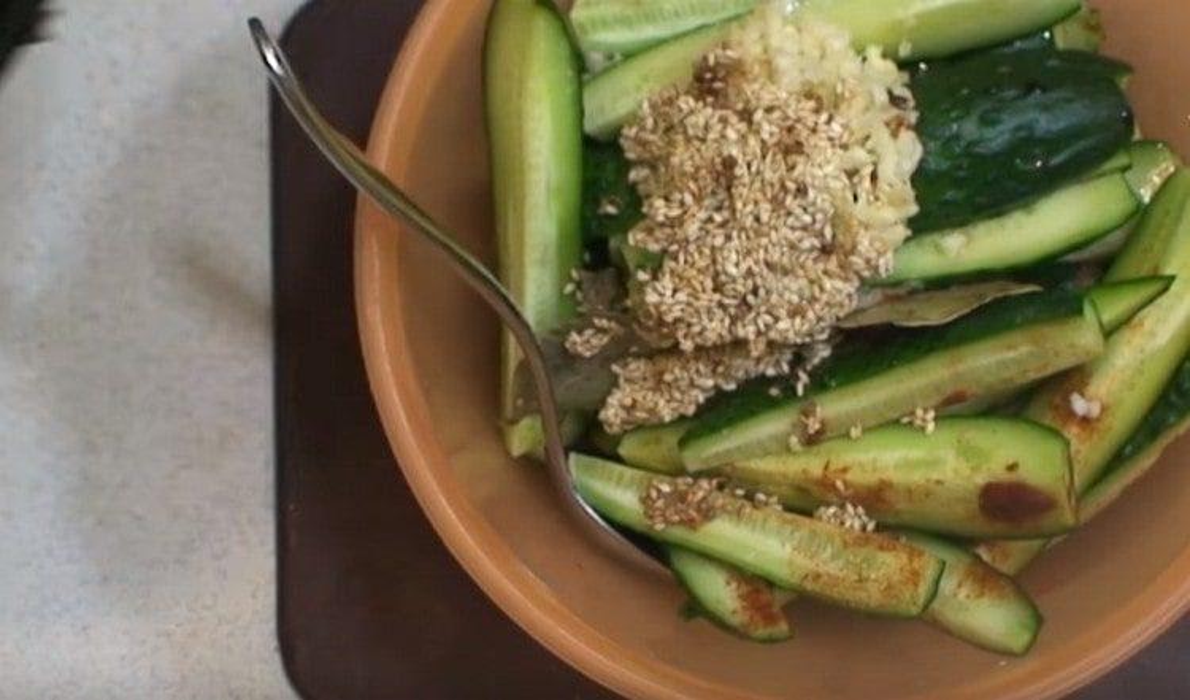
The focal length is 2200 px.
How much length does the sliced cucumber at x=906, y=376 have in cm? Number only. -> 11.3
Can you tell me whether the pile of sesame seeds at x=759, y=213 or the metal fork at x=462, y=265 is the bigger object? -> metal fork
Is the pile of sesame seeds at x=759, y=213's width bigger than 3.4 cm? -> yes
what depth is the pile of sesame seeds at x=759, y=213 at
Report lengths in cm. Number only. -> 55.2
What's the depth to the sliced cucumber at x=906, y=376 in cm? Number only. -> 57.1
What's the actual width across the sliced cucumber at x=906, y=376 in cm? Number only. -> 2.0
